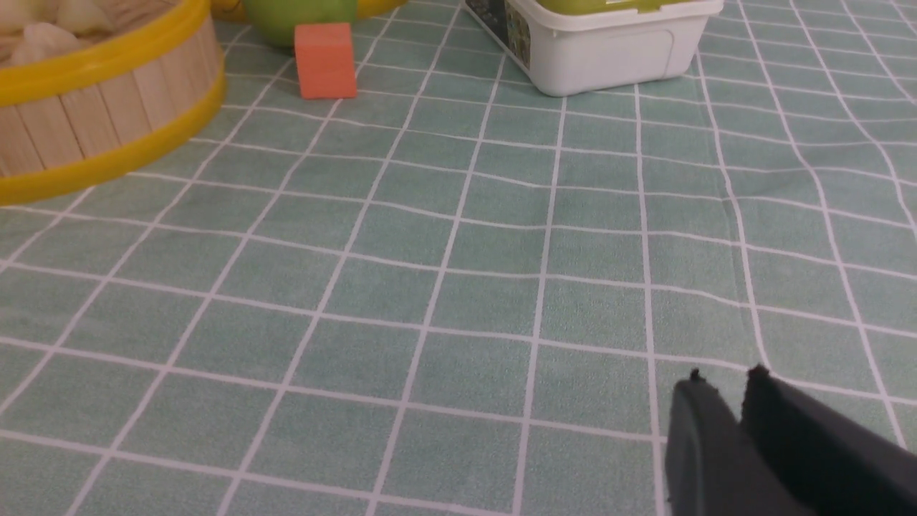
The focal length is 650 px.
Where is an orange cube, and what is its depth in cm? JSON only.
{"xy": [323, 44], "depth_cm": 40.3}
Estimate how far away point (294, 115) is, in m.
0.41
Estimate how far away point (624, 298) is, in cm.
29.9
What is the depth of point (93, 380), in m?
0.25
